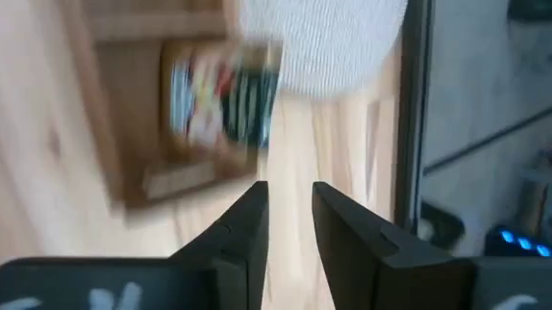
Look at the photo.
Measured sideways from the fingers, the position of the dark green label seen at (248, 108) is 1.7 cm left.
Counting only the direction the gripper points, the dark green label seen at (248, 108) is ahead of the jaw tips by 5.5 cm.
